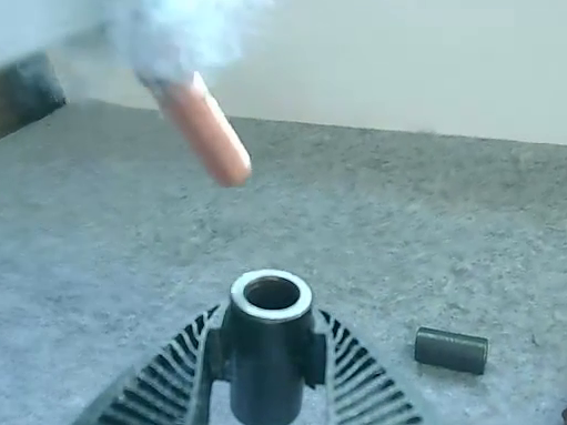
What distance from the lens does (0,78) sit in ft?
2.245

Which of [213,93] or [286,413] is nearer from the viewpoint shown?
[286,413]

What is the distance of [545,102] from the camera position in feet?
1.298

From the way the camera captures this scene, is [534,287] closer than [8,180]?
Yes

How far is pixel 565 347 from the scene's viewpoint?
251 millimetres

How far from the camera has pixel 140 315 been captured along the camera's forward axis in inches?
12.93

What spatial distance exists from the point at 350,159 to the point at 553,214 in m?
0.173

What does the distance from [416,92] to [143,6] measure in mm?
407

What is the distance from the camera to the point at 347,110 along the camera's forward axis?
49.6 centimetres

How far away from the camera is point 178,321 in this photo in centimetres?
31.8

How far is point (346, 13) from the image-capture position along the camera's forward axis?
0.442 meters

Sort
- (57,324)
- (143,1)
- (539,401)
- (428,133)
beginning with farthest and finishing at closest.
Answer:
1. (428,133)
2. (57,324)
3. (539,401)
4. (143,1)

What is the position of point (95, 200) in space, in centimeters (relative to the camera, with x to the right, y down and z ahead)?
(-17.5, -1.1, 47.2)

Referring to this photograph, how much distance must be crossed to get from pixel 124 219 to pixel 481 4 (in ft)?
1.096

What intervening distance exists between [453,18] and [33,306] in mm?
382

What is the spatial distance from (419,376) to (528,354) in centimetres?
5.6

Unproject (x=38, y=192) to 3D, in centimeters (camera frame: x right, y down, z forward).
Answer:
(-24.5, -2.0, 50.8)

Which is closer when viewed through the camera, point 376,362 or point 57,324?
point 376,362

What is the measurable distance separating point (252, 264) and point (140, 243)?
0.340 feet

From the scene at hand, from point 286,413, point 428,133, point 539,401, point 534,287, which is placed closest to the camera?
point 286,413

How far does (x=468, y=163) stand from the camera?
0.406 meters

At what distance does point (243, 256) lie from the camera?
0.360 metres

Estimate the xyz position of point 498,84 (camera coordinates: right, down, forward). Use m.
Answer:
(0.175, -0.104, 0.407)
